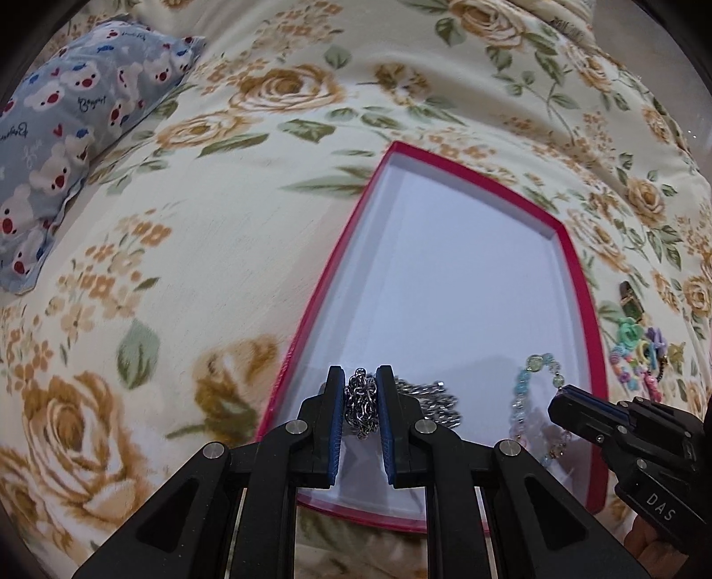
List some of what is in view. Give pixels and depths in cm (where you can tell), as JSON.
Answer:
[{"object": "bunched silver chain", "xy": [363, 403]}, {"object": "blue bear-print pillow", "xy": [66, 133]}, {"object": "dark square-faced watch", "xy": [631, 303]}, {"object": "shallow red-rimmed box", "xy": [574, 276], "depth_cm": 20.9}]

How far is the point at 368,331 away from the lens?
0.16 meters

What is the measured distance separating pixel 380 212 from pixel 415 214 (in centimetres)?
3.2

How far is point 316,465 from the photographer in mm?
68

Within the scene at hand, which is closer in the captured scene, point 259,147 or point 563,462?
point 563,462

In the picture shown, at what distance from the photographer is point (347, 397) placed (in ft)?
0.42

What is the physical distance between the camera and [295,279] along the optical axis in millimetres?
169

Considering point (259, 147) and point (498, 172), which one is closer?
point (259, 147)

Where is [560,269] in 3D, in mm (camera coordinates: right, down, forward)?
(211, -38, 232)

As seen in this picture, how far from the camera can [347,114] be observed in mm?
340

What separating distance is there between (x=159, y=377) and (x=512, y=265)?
287mm

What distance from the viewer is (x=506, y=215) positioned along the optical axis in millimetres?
257

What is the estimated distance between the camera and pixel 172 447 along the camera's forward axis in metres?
0.12

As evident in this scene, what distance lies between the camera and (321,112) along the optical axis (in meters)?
0.34

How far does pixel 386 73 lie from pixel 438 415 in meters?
0.50

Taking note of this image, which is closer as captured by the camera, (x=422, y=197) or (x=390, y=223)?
(x=390, y=223)

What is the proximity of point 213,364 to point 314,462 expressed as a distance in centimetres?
9.4

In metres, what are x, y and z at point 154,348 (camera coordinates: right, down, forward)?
(-0.137, 0.029, 0.143)
